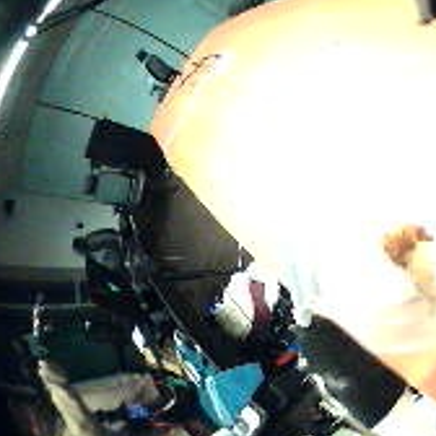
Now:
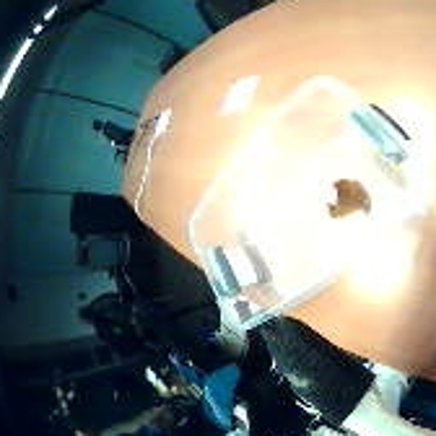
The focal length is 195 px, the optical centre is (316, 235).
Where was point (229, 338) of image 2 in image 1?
[234, 316]
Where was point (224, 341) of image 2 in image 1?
[227, 317]
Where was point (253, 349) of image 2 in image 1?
[257, 329]
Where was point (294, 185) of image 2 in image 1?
[404, 188]
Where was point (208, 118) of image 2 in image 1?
[289, 72]
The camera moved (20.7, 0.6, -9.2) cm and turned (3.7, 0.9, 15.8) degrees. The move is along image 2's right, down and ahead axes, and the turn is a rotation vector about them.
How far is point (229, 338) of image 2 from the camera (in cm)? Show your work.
Match in image 1: (234, 316)
Lens distortion: too large to triangulate
Depth by eye ≈ 115.4 cm
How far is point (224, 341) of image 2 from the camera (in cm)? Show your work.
Match in image 1: (227, 317)
Lens distortion: too large to triangulate
Depth by eye ≈ 117.7 cm
